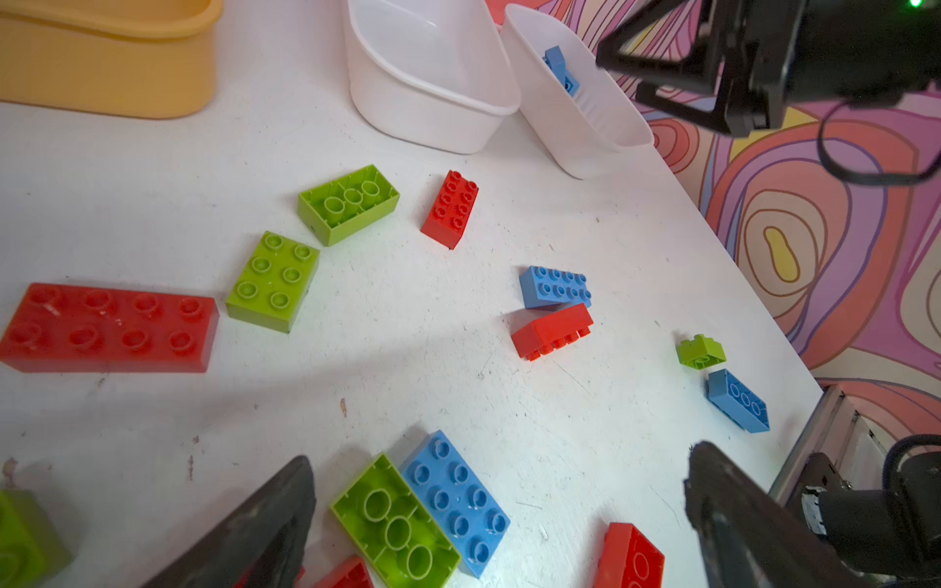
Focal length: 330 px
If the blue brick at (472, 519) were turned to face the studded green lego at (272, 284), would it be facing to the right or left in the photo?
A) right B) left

B

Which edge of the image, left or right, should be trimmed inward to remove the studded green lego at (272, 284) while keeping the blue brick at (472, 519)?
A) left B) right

A

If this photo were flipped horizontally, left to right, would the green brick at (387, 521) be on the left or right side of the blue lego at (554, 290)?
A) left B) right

B

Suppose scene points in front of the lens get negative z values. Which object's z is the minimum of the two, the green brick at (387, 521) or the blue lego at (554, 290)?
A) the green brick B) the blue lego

B

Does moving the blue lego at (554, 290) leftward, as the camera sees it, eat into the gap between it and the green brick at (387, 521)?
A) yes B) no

A

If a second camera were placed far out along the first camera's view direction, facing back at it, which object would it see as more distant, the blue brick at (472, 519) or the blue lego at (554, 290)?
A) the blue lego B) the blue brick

B

